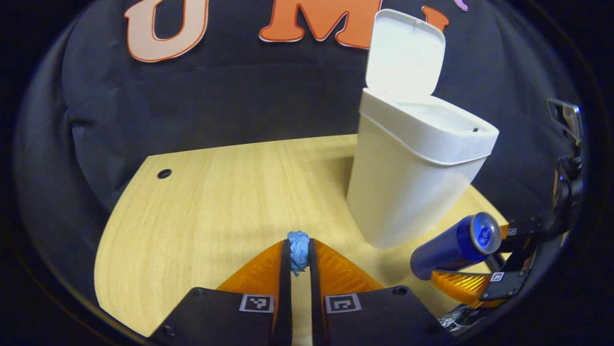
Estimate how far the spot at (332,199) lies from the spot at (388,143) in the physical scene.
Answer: about 0.273 meters
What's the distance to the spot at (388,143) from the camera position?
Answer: about 0.257 meters
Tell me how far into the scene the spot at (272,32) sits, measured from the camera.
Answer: about 0.360 meters
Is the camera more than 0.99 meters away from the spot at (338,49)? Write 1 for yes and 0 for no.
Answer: 0
